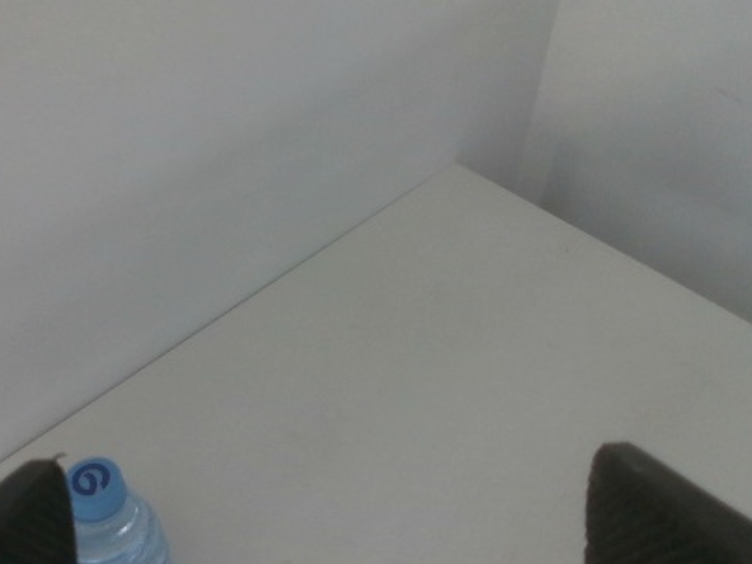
L/R of the blue cap w.r.t. gripper: Left.
gripper advance to level with the blue cap: 29.3 cm.
